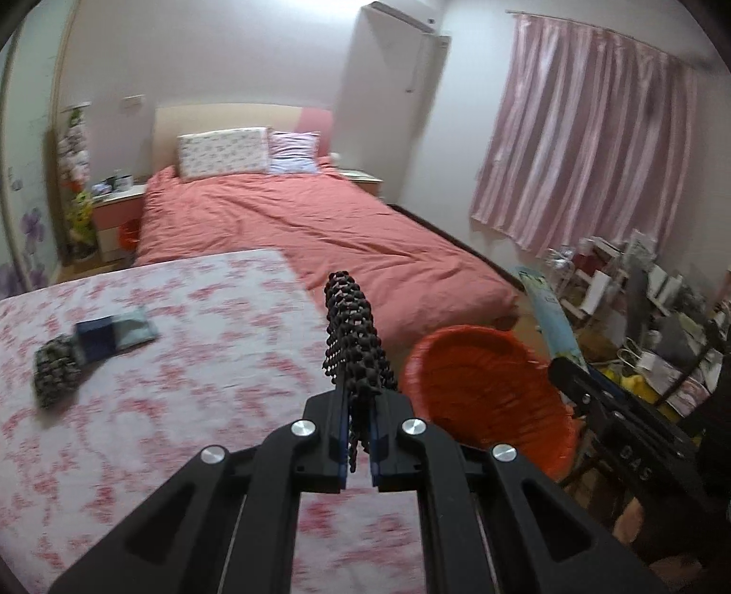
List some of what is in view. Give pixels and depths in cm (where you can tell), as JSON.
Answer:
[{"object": "blue-grey folded cloth", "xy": [114, 336], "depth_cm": 24.5}, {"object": "coral cover", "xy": [313, 229], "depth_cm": 129.4}, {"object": "orange waste basket", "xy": [490, 395], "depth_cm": 48.8}, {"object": "pink floral cloth", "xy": [171, 381], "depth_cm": 24.7}, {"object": "black mesh mat", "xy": [353, 336]}]

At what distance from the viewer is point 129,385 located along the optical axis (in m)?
0.223

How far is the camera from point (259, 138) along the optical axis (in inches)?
72.80

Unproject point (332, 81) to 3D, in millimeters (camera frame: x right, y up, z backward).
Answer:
(-283, 1898, -2051)

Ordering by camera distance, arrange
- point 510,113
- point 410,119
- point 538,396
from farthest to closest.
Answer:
point 410,119 → point 510,113 → point 538,396

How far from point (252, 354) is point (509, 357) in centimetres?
39.7

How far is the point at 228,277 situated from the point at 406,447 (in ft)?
1.376

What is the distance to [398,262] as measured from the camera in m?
1.172

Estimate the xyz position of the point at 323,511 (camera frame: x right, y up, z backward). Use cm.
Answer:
(-3.3, -17.2, -18.7)

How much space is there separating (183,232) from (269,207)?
1.678ft

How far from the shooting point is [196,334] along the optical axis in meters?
0.310

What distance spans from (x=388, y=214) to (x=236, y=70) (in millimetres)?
1664

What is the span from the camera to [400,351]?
2.785 feet

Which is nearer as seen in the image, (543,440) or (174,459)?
(174,459)

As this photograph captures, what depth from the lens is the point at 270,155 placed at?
6.399 feet

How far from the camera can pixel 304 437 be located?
71 mm

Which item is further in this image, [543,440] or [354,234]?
[354,234]

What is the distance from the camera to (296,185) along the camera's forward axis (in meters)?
1.815
